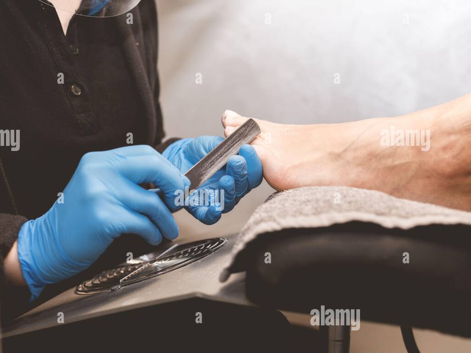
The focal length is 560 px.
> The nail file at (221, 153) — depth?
Close to 48.8 cm.
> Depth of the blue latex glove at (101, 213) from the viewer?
42.4 cm.
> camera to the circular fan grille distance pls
Roughly 47.6 cm from the viewpoint.
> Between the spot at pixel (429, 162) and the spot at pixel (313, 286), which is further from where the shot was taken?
Probably the spot at pixel (429, 162).
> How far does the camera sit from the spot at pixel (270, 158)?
About 53.4 cm.
